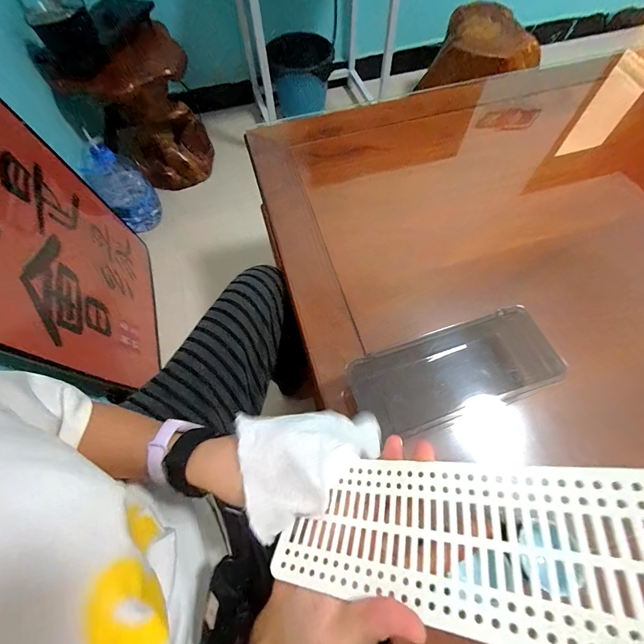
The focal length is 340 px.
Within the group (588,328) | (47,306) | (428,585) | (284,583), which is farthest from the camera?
(47,306)

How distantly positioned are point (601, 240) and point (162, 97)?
1.242 meters

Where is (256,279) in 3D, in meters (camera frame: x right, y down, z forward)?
(-0.112, -0.072, 0.577)

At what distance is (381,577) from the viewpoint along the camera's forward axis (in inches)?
8.31

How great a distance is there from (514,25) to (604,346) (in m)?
1.229

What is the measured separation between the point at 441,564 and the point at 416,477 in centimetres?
5.0

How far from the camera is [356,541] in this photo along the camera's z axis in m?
0.232

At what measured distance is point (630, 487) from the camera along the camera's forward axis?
0.571 feet

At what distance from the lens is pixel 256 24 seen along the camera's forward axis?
43.57 inches

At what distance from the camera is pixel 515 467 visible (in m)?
0.206

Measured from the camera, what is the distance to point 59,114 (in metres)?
1.065

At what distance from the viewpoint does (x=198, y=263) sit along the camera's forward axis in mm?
1268

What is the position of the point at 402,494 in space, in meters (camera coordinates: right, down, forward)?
(0.056, 0.120, 0.235)

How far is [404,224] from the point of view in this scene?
0.608 meters

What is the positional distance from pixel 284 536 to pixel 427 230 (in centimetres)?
52.0

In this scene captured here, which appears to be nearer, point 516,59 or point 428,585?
point 428,585

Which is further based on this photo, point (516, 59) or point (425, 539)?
point (516, 59)

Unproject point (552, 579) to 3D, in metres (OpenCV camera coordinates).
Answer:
(0.118, 0.132, 0.173)

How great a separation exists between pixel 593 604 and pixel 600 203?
726 mm

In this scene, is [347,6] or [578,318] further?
[347,6]

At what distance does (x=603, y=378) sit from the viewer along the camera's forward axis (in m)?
0.490

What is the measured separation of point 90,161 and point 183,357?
0.912 m

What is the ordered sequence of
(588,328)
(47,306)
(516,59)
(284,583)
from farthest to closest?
1. (516,59)
2. (47,306)
3. (588,328)
4. (284,583)
